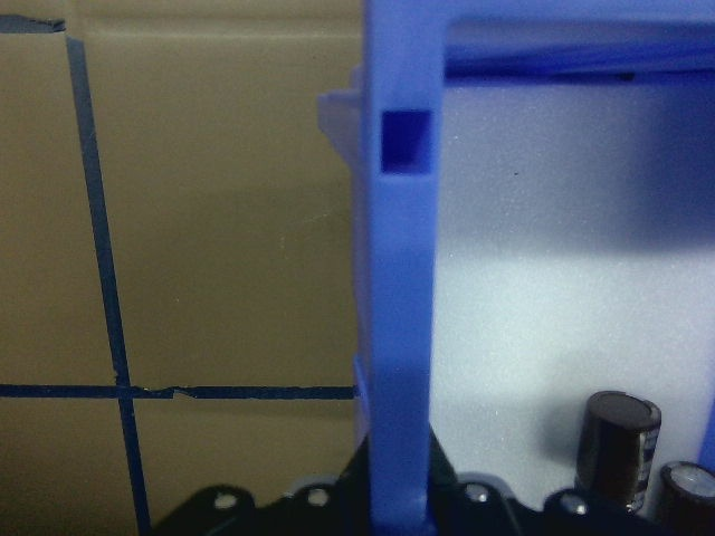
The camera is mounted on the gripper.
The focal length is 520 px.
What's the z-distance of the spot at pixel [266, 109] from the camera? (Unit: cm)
30.8cm
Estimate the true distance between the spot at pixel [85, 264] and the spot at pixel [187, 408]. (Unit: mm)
121mm
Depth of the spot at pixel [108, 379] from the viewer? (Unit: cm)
36.3cm
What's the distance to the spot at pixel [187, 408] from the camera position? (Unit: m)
0.367m
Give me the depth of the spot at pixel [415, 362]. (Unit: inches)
4.0in
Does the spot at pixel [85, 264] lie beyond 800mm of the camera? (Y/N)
N
